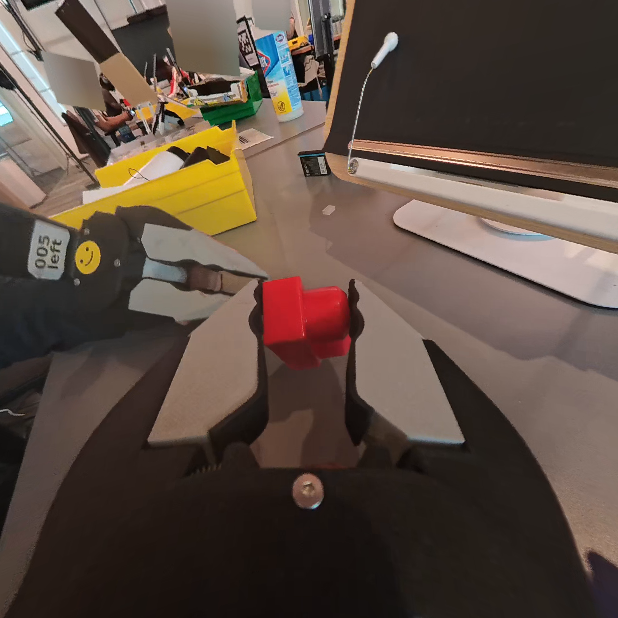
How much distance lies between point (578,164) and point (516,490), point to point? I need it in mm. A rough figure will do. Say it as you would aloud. One hundred seventy millimetres
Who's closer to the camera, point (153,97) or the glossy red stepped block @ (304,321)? The glossy red stepped block @ (304,321)
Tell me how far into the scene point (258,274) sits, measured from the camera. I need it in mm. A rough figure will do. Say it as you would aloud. One hundred seventy-nine millimetres
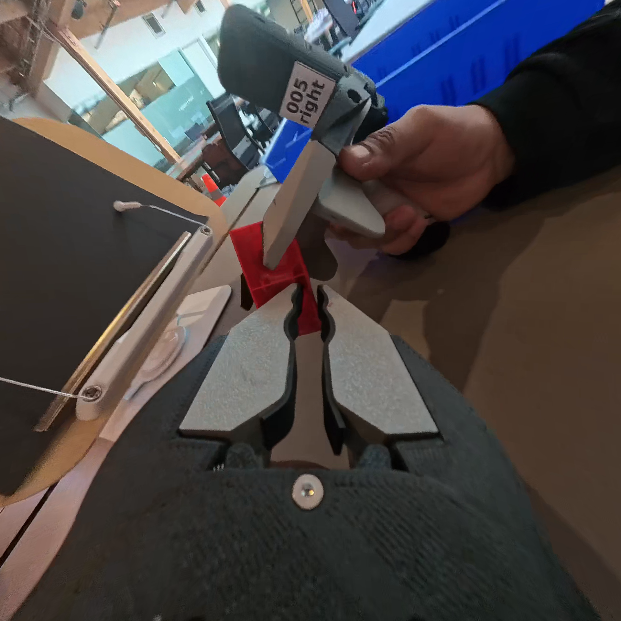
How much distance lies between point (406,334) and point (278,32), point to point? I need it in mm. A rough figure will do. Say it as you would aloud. Two hundred fourteen millimetres
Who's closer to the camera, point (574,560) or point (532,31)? Point (574,560)
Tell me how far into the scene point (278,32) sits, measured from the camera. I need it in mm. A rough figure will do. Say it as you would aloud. One hundred sixty-five millimetres
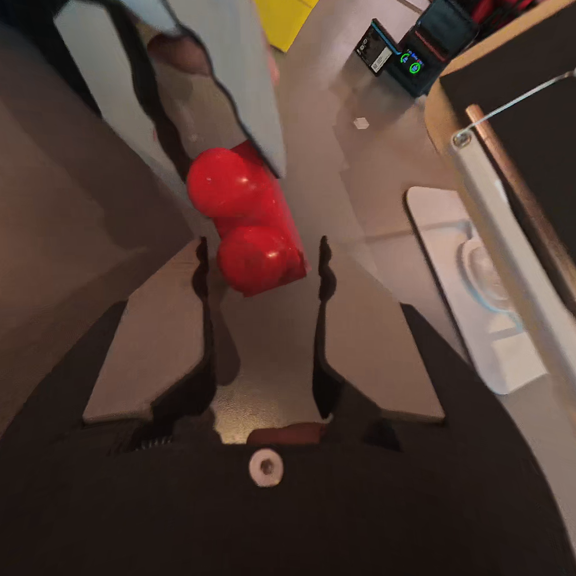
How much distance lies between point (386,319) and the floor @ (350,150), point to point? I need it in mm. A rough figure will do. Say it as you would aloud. Two hundred seventy-six millimetres
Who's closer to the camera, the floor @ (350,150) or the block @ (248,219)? The block
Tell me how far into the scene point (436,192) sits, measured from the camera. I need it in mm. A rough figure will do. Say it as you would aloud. Three hundred sixty-four millimetres
